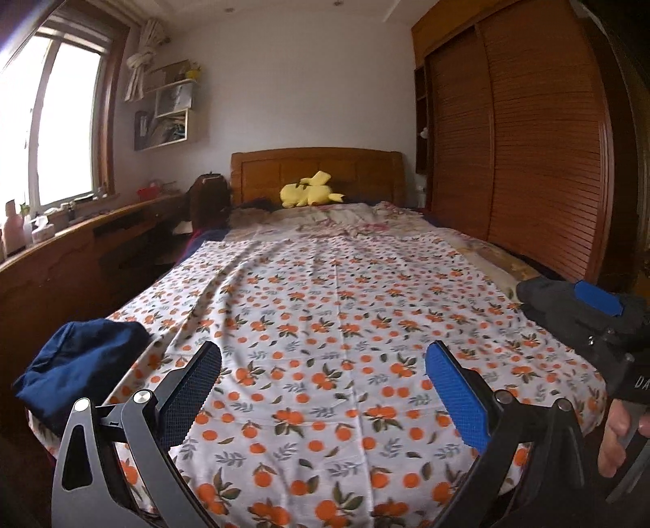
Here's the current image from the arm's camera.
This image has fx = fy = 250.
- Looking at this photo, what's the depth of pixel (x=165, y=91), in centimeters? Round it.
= 144
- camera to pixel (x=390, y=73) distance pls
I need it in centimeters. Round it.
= 175
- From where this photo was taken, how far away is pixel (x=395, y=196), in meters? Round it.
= 2.09
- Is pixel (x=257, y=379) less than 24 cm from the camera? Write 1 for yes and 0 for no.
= 0
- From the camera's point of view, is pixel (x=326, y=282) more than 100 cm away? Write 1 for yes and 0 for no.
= 0
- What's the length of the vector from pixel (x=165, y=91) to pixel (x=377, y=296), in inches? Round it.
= 95
